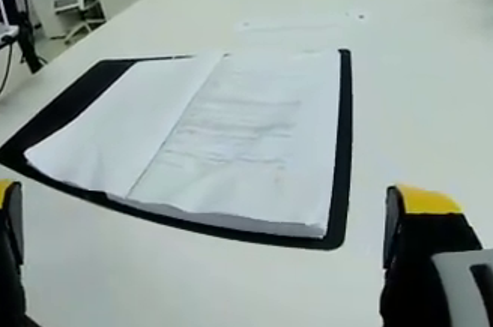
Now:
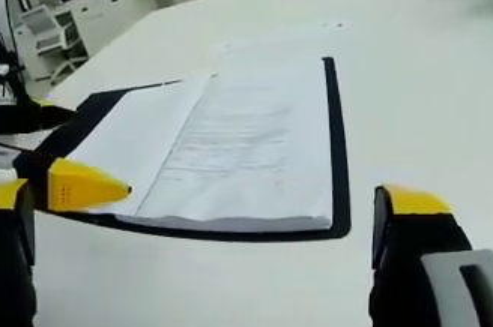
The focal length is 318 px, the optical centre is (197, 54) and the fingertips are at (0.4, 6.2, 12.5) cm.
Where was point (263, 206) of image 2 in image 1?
[260, 204]
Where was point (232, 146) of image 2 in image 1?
[235, 134]
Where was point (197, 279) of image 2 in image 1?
[184, 273]
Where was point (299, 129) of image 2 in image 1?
[306, 125]
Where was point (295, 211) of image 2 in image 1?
[290, 215]
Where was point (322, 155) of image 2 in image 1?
[326, 156]
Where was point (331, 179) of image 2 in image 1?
[331, 184]
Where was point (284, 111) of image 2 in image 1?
[294, 103]
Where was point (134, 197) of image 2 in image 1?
[128, 177]
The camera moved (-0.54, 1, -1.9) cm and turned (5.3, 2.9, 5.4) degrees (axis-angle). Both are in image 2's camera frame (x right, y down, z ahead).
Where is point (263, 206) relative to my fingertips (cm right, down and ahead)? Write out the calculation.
Same point in image 1: (260, 204)
Lens distortion: large, but it has little effect on this depth
With the camera's turn undone = (260, 204) rotated by (-5.3, -2.9, -5.4) degrees = (262, 234)
Shift in y = 234 - 206 = 28 px
Pixels from centre = 234 - 54 = 180 px
Depth = (focal length · move down - pixels from centre · move ahead) / shift = (318 · 1 - 180 · (-1.9)) / 28 = (318 - (-342)) / 28 = 660 / 28 = 23.6 cm
Right of the camera ≈ 5.4 cm
Down from the camera ≈ 12.4 cm
Offset = (right, down, depth) - fingertips = (5.4, 12.4, 23.6) - (0.4, 6.2, 12.5) = (5.0, 6.2, 11.1) cm
Between the fingers? no
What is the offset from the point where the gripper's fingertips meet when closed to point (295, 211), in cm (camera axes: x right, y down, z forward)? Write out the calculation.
Same point in image 1: (290, 215)
Lens distortion: large, but it has little effect on this depth
With the camera's turn undone = (290, 215) rotated by (-5.3, -2.9, -5.4) degrees = (294, 242)
Shift in y = 242 - 211 = 31 px
Pixels from centre = 242 - 54 = 188 px
Depth = (focal length · move down - pixels from centre · move ahead) / shift = (318 · 1 - 188 · (-1.9)) / 31 = (318 - (-357.2)) / 31 = 675.2 / 31 = 21.8 cm
Right of the camera ≈ 7.6 cm
Down from the camera ≈ 12.2 cm
Offset = (right, down, depth) - fingertips = (7.6, 12.2, 21.8) - (0.4, 6.2, 12.5) = (7.2, 6.0, 9.3) cm
Between the fingers? no
